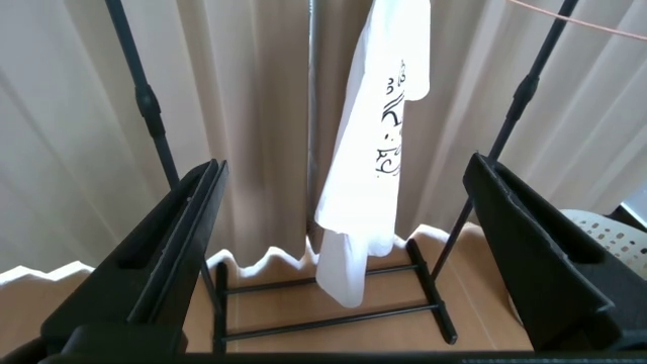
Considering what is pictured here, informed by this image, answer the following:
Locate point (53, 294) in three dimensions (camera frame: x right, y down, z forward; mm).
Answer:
(-981, 411, 1193)

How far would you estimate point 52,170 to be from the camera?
86.6 centimetres

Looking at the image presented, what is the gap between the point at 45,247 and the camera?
1093 millimetres

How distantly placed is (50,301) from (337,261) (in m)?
1.142

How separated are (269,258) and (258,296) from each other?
156mm

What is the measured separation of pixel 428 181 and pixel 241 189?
2.036ft

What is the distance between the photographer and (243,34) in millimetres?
699

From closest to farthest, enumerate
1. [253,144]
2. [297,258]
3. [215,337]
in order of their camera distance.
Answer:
1. [253,144]
2. [215,337]
3. [297,258]

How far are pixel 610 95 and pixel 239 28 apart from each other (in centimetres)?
110.0

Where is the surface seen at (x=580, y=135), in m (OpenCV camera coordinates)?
(0.882, -0.158, 1.115)

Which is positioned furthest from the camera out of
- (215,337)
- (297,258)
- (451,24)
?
(297,258)

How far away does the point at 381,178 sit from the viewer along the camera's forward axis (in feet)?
2.383

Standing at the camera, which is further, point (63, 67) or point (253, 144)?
point (253, 144)

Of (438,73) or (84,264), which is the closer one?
(438,73)

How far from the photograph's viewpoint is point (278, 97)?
2.697ft

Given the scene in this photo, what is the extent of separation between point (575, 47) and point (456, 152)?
1.390ft

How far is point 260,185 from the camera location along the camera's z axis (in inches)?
40.62

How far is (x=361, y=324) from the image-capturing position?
3.753 feet

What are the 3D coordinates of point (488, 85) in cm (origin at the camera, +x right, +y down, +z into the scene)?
(47.8, -27.8, 94.0)

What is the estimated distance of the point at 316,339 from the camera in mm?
1105

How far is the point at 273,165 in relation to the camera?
98.8 cm

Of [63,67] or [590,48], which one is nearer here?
[63,67]

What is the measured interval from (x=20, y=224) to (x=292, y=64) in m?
0.974
